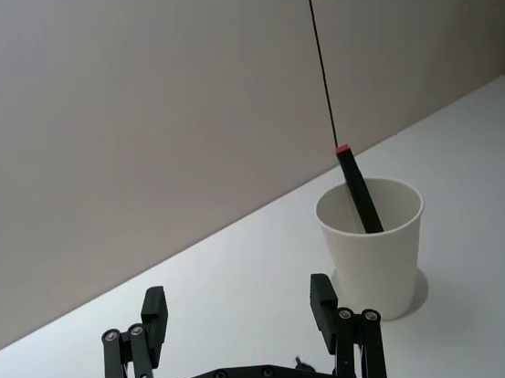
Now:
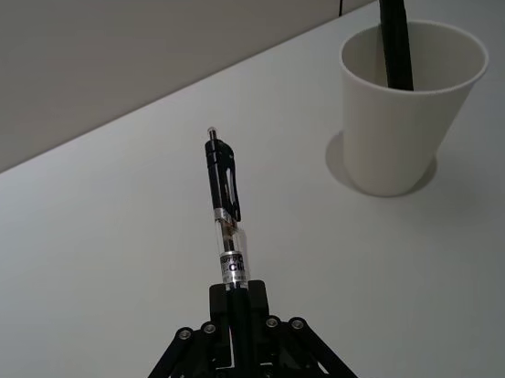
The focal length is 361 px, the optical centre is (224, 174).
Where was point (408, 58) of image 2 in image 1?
[372, 205]
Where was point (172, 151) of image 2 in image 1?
[202, 291]
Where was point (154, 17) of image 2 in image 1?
[186, 186]
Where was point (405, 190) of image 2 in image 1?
[401, 314]
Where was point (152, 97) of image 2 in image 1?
[187, 245]
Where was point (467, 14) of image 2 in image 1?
[446, 152]
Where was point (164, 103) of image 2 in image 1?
[197, 250]
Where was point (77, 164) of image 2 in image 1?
[125, 308]
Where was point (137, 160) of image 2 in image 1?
[174, 301]
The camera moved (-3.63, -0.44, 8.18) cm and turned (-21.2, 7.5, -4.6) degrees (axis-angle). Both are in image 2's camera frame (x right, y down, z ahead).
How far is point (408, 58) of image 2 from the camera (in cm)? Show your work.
Match in image 1: (372, 205)
Lens distortion: small
With the camera's turn undone = (372, 205) rotated by (21.2, -7.5, 4.6) degrees = (325, 80)
Shift in x = 325 - 408 = -83 px
Pixels from centre = 325 - 224 = 101 px
Depth = (focal length * move right - pixels from centre * move ahead) / shift = (361 * (-3.63) - 101 * 8.18) / (-83) = (-1310.43 - 826.18) / (-83) = -2136.61 / (-83) = 25.7 cm
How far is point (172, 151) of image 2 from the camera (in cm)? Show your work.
Match in image 1: (202, 291)
Lens distortion: small
With the camera's turn undone = (202, 291) rotated by (21.2, -7.5, 4.6) degrees = (152, 150)
Shift in x = 152 - 172 = -20 px
Pixels from centre = 152 - 224 = -72 px
Depth = (focal length * move right - pixels from centre * move ahead) / shift = (361 * (-3.63) - (-72) * 8.18) / (-20) = (-1310.43 - (-588.96)) / (-20) = -721.47 / (-20) = 36.1 cm
